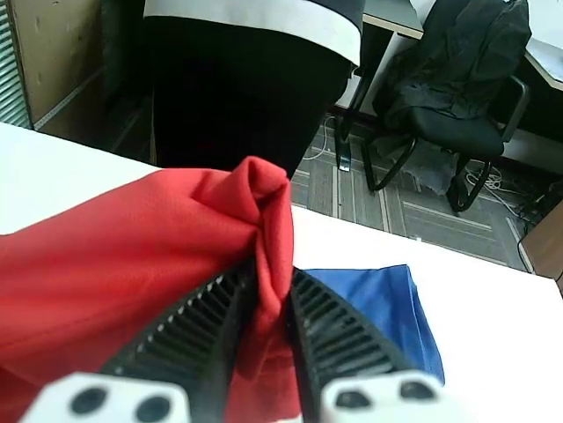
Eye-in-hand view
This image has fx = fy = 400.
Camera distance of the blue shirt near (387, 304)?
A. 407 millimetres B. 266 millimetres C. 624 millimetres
A.
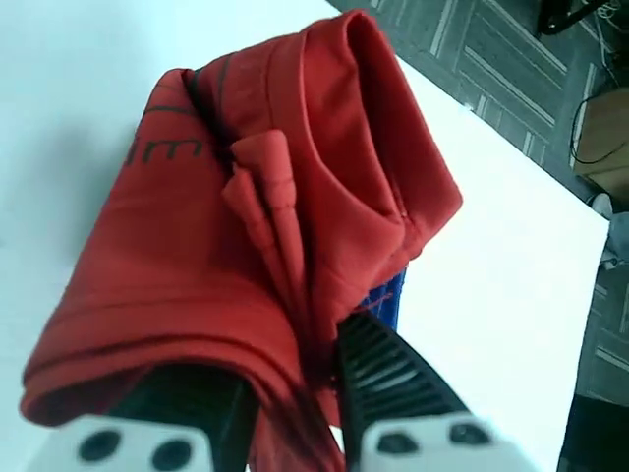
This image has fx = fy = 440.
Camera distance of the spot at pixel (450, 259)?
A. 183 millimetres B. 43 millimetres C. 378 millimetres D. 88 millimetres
C.
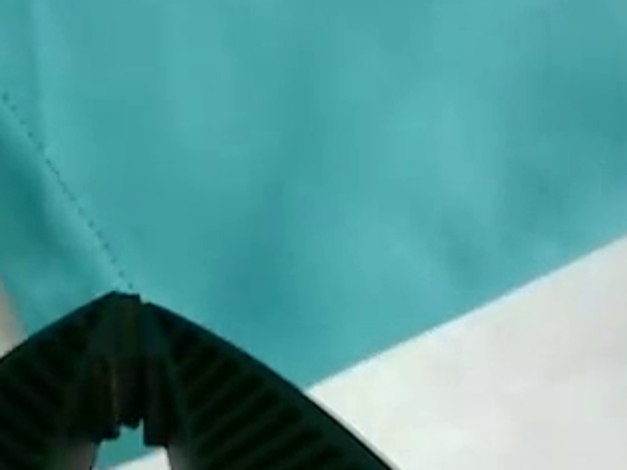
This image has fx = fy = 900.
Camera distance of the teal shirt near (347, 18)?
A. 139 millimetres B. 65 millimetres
A.
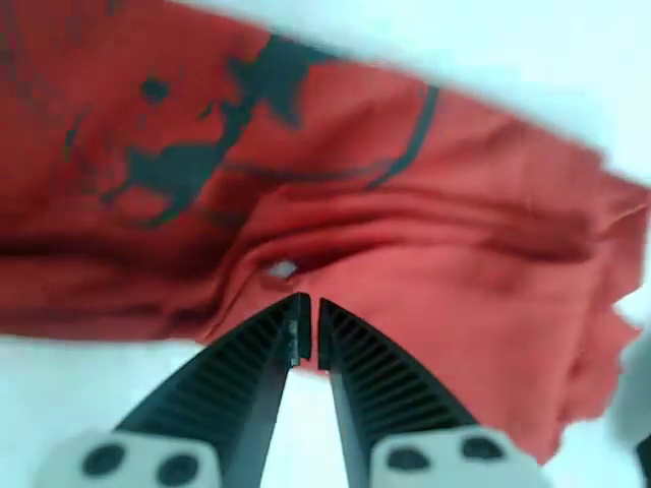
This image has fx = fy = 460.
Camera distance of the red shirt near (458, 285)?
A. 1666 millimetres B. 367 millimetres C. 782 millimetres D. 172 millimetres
D.
